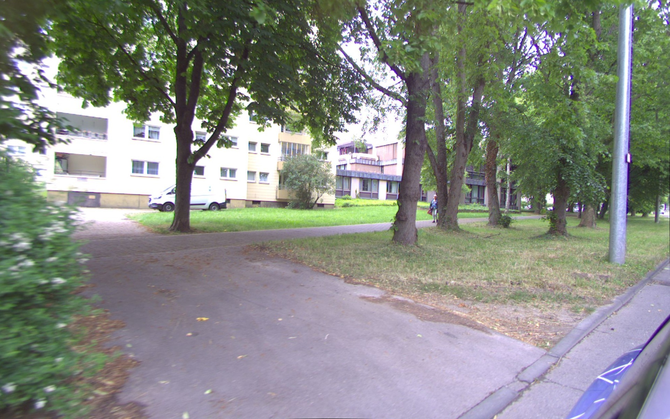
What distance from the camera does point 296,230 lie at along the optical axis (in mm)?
13375

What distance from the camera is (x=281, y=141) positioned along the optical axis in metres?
32.3

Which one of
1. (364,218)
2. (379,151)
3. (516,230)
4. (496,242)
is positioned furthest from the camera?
(379,151)

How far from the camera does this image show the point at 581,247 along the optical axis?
1077 cm

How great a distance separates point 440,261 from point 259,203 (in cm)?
2595

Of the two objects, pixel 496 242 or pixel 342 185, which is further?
pixel 342 185

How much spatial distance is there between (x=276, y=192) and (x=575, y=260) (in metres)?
26.8

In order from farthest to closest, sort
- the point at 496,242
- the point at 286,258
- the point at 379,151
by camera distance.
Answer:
1. the point at 379,151
2. the point at 496,242
3. the point at 286,258

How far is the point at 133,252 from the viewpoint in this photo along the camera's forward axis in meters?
7.67

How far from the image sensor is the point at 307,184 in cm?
3050

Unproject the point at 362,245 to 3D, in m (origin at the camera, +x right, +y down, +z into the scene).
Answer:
(0.89, 1.07, 9.53)

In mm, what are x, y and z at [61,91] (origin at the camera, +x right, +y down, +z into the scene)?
(-3397, -1382, 4368)

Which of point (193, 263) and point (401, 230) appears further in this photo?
point (401, 230)

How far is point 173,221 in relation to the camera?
11.7 metres

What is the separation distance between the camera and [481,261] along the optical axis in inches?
305

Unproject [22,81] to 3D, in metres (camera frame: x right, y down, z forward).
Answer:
(-3.13, -1.21, 3.52)

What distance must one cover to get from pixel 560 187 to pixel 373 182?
3092 centimetres

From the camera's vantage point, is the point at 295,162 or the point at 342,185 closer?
the point at 295,162

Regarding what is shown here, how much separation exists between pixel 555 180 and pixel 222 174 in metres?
23.7

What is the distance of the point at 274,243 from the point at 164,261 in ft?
10.4

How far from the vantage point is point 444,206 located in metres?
15.7

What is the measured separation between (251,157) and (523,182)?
21696 mm

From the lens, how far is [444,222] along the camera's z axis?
15.4m
